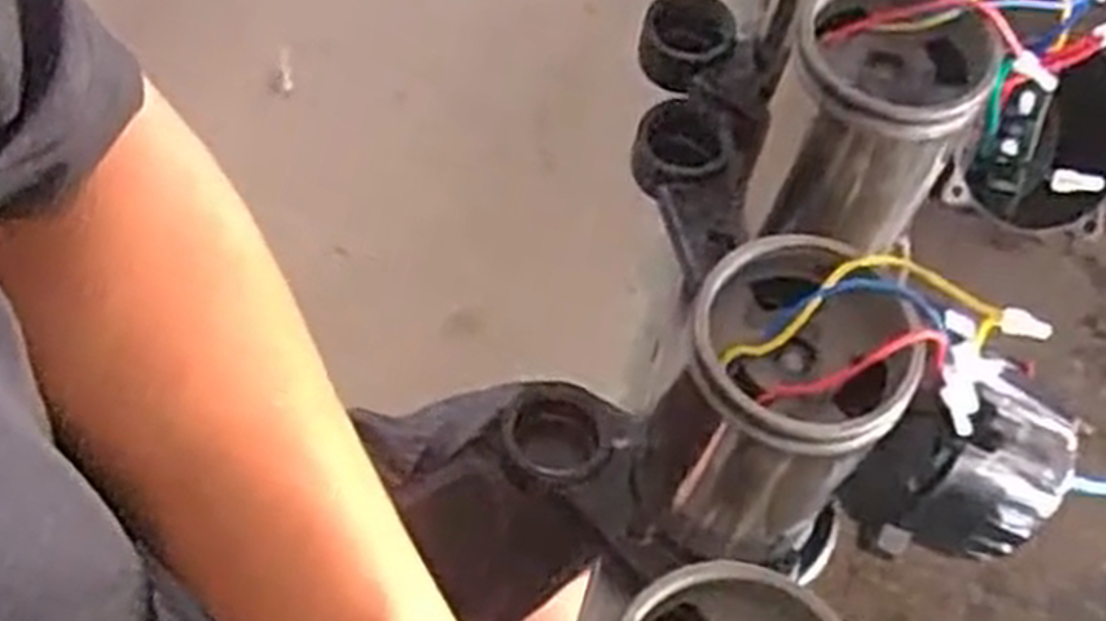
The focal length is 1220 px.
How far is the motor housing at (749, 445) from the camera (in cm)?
54.8
